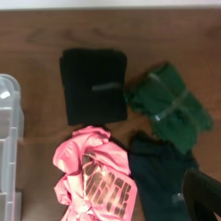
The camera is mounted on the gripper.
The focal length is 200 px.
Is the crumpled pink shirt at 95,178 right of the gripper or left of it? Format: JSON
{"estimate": "right"}

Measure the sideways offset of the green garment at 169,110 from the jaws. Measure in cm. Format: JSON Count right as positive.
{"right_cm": 17.4}

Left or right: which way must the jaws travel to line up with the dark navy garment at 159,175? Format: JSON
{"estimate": "right"}

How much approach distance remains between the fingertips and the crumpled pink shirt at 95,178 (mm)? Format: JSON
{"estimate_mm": 209}

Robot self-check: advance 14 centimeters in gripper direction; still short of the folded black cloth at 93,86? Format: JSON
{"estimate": true}

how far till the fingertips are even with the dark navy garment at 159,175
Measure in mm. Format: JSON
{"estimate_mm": 230}

